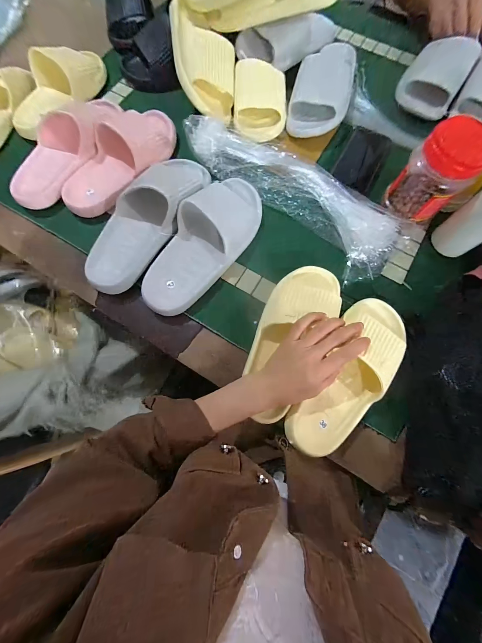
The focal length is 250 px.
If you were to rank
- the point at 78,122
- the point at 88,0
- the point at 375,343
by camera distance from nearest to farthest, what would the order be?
the point at 375,343 < the point at 78,122 < the point at 88,0

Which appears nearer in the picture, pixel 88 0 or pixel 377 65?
pixel 377 65

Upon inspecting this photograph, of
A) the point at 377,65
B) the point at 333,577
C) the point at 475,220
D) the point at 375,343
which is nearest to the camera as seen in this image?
the point at 333,577

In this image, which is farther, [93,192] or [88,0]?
[88,0]

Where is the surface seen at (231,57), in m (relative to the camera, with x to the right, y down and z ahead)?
(-0.018, -0.516, 0.491)

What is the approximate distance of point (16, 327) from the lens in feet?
1.726

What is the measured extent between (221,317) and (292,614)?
0.327m

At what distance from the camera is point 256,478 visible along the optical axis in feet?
0.849

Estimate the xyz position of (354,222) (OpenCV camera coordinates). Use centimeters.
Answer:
(18.2, -15.9, 40.3)

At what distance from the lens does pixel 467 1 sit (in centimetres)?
46.3

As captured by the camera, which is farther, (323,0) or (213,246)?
(323,0)

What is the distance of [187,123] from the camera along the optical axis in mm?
423

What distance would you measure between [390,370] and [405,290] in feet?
0.514

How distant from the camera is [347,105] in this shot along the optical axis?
0.500m

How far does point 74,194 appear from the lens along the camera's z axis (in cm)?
43.6

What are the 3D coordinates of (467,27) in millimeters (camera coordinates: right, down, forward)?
(432, -559, 479)

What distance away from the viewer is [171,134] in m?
0.486

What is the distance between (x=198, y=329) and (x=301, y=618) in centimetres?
32.1

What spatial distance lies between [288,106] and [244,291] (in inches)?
15.70

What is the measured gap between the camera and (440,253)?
445 millimetres

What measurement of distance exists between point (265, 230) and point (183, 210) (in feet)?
0.480

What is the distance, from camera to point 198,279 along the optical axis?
1.338 feet

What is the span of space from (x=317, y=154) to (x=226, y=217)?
0.266 meters
